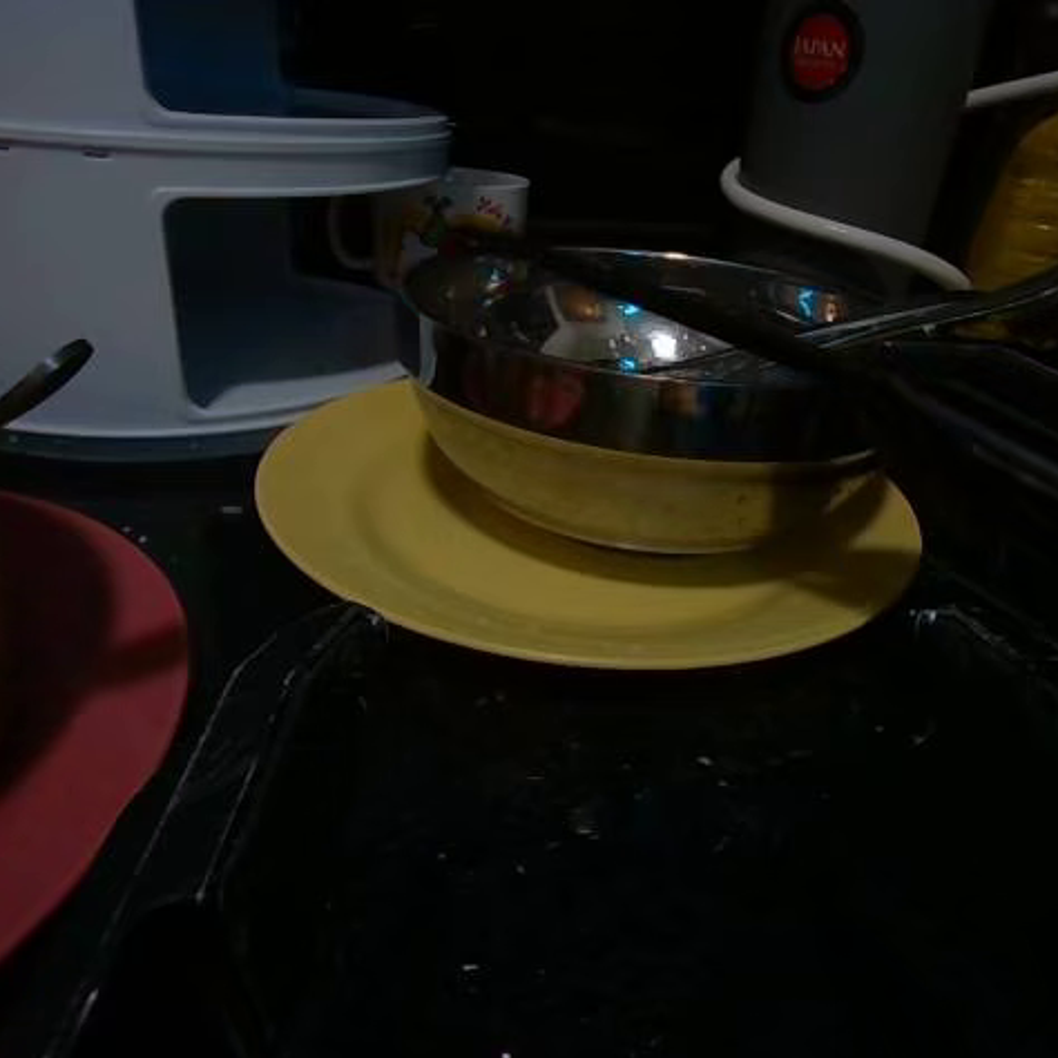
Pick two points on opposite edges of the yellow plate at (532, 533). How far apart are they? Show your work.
Physical size ≈ 19.2 cm
Edge pixels: (255, 480), (892, 603)
Apparent size = √((892 − 255)² + (603 − 480)²) = 649 px
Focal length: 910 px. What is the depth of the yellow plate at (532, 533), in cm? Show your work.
Distance from the camera = focal length × physical size ÷ apparent size = 910 × 19.2 ÷ 649 = 26.9 cm
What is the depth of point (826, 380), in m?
0.223
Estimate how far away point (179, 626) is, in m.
0.217
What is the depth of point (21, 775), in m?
0.177
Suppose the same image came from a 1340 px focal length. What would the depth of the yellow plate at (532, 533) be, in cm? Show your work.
Distance from the camera = focal length × physical size ÷ apparent size = 1340 × 19.2 ÷ 649 = 39.6 cm
